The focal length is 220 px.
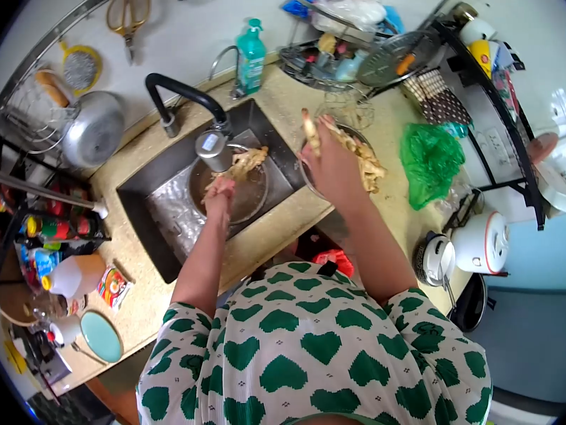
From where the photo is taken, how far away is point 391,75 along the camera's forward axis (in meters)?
0.57

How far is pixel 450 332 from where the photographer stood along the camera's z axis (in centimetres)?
18.8

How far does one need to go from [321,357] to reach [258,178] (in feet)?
2.14

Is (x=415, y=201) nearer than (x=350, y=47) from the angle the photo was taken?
No

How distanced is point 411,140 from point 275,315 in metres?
0.82

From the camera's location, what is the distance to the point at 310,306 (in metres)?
0.28

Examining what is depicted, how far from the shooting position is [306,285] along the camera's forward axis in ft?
1.20

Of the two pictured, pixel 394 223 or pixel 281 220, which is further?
pixel 394 223

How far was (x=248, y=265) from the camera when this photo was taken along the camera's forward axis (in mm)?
603

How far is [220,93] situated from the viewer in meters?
0.65

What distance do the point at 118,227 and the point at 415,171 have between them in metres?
1.09

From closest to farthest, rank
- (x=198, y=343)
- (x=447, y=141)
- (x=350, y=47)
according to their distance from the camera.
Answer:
(x=198, y=343) → (x=350, y=47) → (x=447, y=141)

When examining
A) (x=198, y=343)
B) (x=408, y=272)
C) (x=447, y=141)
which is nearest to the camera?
(x=198, y=343)

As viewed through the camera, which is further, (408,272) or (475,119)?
(475,119)

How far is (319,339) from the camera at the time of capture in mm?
225

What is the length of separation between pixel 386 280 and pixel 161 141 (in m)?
0.72

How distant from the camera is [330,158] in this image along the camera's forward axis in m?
0.31

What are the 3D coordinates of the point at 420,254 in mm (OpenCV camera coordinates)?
(472, 152, 640)

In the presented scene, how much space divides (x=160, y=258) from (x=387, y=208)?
135.1 centimetres

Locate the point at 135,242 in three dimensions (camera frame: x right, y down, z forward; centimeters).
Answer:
(-44.1, 9.4, 54.2)

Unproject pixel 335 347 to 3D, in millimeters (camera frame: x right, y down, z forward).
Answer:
(56, 155, 210)

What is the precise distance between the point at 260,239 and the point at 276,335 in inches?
15.04

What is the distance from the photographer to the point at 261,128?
81.5cm
